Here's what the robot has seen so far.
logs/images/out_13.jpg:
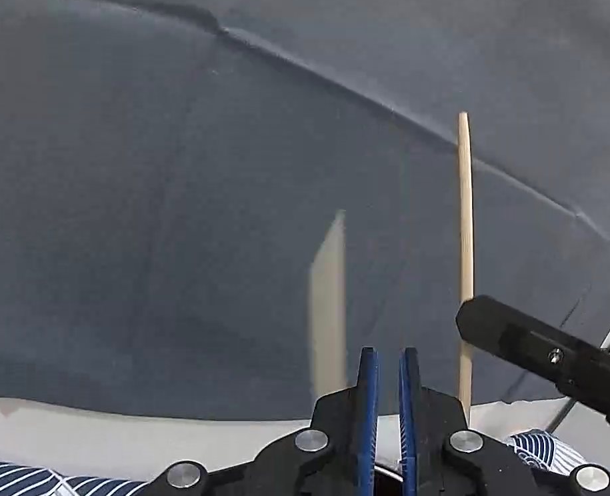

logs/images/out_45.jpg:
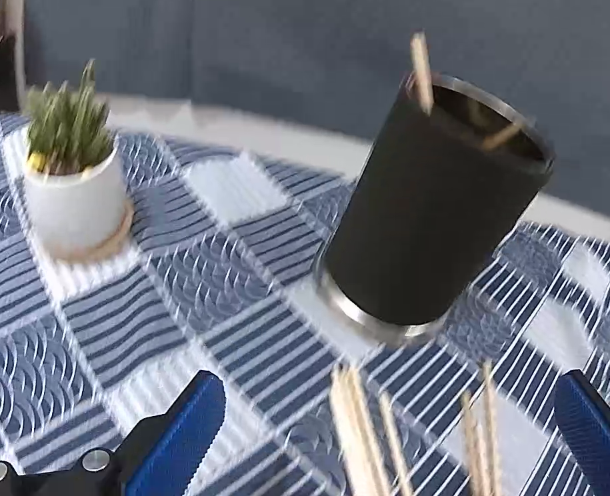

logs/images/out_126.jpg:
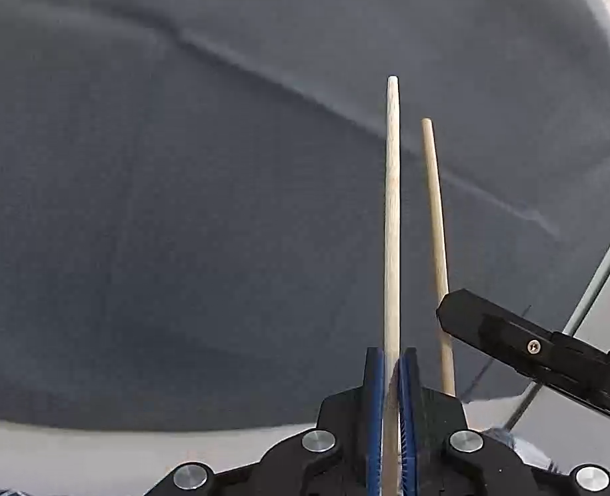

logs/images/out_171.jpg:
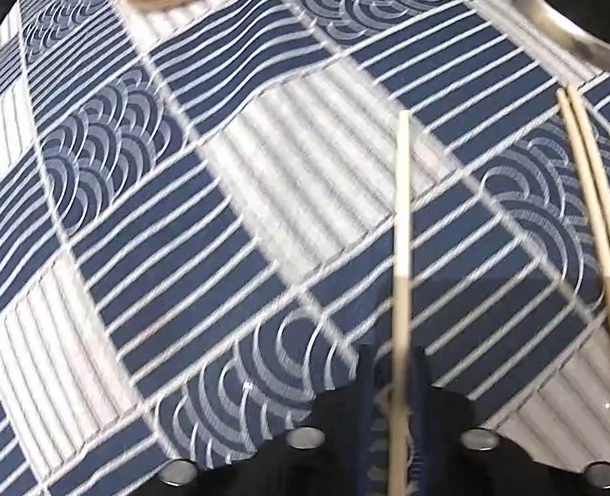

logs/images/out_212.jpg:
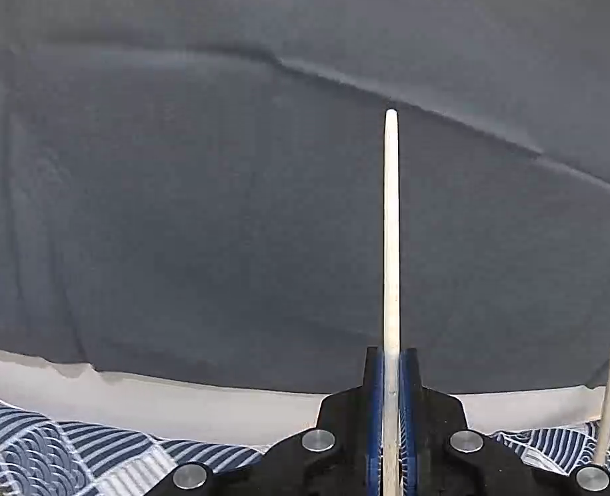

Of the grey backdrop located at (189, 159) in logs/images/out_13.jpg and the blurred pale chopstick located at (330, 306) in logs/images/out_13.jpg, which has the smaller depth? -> The grey backdrop is closer.
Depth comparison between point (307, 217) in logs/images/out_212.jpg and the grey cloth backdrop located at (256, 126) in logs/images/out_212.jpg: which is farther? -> The farther one is point (307, 217) in logs/images/out_212.jpg.
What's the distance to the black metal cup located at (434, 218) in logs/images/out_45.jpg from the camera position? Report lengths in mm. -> Roughly 215 mm.
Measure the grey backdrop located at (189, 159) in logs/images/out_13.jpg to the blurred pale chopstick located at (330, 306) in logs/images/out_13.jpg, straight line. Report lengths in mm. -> Approximately 166 mm.
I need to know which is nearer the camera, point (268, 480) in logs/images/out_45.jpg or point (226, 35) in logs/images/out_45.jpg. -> Point (268, 480) in logs/images/out_45.jpg is nearer.
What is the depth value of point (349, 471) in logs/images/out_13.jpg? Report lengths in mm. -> Close to 69 mm.
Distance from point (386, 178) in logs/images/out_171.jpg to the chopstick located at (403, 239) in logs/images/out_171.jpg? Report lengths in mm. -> Looks like 24 mm.
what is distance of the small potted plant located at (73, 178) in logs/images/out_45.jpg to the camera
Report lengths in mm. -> About 221 mm.
